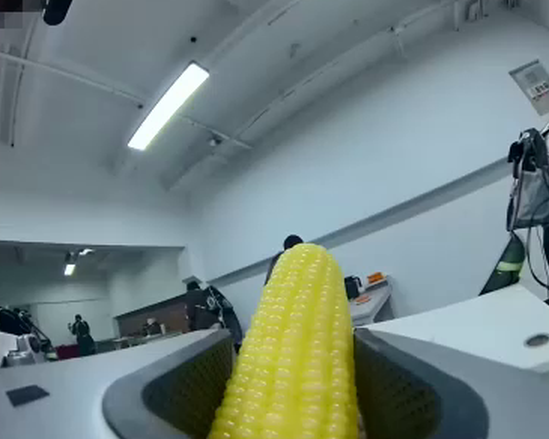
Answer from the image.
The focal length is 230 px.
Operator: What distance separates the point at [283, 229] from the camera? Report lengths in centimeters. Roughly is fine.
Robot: It's about 281 centimeters away.
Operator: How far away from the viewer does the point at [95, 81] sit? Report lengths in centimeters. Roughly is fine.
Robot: 170 centimeters or so.
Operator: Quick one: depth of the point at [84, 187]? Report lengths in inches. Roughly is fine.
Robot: Close to 104 inches.
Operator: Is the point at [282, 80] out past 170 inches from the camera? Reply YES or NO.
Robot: NO
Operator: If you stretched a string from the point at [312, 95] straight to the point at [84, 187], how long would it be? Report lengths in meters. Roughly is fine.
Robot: Straight line: 3.28 meters.
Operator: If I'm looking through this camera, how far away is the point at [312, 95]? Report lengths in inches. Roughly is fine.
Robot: 103 inches or so.
